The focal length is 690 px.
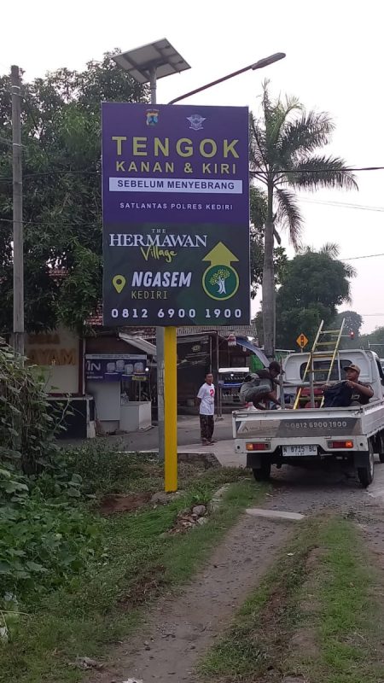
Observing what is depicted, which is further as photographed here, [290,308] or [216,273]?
[290,308]

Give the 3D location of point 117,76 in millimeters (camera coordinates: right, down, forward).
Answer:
(-1940, -6885, 17812)

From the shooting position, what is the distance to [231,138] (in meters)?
9.62

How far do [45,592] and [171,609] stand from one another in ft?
3.51

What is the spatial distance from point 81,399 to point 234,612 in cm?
1318

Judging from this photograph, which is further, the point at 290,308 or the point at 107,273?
the point at 290,308

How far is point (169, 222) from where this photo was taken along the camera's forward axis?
9492 millimetres

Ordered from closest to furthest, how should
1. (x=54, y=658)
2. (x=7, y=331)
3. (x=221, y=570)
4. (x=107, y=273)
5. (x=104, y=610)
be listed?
(x=54, y=658) < (x=104, y=610) < (x=221, y=570) < (x=107, y=273) < (x=7, y=331)

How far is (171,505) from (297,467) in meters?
3.96

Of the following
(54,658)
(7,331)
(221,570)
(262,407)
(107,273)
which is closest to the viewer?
(54,658)

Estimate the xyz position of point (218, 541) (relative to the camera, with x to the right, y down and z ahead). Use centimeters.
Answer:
(27, 208, 713)

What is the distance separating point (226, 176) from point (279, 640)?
675cm

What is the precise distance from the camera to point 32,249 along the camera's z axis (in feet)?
52.0

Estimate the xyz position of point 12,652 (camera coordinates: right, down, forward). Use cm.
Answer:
(-111, 192, 422)

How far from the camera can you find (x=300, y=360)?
13.3 metres

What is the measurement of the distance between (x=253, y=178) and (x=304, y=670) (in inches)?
791

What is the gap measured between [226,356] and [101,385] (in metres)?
12.2

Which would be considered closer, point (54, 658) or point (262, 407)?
point (54, 658)

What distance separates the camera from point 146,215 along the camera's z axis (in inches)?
373

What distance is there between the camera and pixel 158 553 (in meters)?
6.59

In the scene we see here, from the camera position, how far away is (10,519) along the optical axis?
6.88 meters

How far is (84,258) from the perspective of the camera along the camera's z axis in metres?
15.4

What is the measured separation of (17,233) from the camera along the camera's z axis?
11.9 metres
